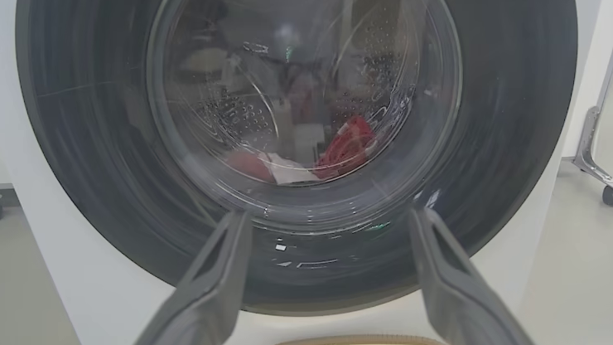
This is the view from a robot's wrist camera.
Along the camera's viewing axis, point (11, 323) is 28.4 inches out.
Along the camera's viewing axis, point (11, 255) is 35.0 inches out.
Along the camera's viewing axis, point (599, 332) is 26.2 inches out.
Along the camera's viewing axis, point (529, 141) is 14.2 inches out.
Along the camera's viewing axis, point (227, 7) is 14.6 inches out.
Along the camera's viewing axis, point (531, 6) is 12.2 inches out.
